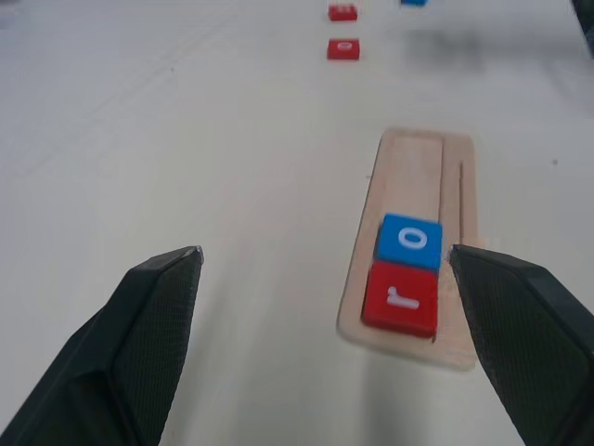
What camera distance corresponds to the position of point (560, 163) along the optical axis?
0.228 metres

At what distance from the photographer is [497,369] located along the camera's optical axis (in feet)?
0.264

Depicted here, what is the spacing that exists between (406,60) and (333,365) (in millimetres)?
283

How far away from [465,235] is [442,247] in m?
0.017

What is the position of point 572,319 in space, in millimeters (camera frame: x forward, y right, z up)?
(63, 49, -17)

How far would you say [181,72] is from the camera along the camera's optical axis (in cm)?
33.8

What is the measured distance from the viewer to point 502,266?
0.261 ft

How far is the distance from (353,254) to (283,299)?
42mm

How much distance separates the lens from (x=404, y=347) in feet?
0.489

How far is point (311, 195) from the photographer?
0.219 m

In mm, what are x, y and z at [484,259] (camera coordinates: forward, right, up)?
(87, 45, -8)

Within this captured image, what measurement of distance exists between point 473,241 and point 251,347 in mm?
124

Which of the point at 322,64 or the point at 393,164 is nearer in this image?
the point at 393,164

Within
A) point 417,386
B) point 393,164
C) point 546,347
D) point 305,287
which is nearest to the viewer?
point 546,347

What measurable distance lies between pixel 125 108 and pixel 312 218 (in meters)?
0.199

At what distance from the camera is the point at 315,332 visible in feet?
0.534

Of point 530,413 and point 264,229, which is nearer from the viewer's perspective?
point 530,413

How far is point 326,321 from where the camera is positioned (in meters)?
0.166

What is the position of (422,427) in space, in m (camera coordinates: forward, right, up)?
(0.134, 0.047, -0.075)

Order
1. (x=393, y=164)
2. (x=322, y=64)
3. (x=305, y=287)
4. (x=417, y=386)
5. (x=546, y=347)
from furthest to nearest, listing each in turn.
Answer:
(x=322, y=64), (x=393, y=164), (x=305, y=287), (x=417, y=386), (x=546, y=347)

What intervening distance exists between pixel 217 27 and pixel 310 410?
1.353 feet

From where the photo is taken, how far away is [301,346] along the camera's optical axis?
0.520 ft

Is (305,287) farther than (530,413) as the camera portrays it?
Yes
